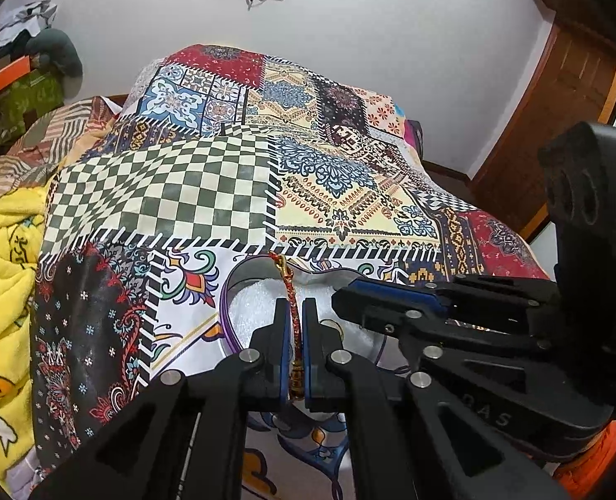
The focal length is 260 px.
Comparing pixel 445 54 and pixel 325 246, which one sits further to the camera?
pixel 445 54

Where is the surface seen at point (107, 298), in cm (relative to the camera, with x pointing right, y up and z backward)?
(-13.3, -3.4, -12.9)

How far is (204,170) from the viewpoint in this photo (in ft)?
0.616

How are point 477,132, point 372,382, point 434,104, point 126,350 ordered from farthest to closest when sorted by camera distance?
1. point 477,132
2. point 434,104
3. point 126,350
4. point 372,382

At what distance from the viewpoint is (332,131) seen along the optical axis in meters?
0.517

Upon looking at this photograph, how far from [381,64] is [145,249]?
59.27 inches

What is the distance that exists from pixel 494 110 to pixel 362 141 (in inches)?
69.95

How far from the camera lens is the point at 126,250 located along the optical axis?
0.483 ft

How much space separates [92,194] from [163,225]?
0.371 feet

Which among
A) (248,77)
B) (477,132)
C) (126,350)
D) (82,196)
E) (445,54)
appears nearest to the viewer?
(126,350)

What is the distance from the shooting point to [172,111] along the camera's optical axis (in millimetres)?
340

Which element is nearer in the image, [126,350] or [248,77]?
[126,350]

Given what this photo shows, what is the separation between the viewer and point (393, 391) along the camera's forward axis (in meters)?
0.066

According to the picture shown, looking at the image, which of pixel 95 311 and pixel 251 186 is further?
pixel 251 186

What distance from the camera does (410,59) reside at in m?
1.081

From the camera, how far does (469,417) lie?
0.154 feet

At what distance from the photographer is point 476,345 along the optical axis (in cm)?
7.5

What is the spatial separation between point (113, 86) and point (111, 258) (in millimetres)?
1465

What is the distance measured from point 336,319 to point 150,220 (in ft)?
0.483

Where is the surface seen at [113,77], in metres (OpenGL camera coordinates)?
(-1.033, 0.915, -0.819)

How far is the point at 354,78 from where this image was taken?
3.853 feet

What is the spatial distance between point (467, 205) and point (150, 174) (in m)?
0.485

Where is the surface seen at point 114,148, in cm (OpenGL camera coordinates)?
(-29.0, 15.1, -27.8)
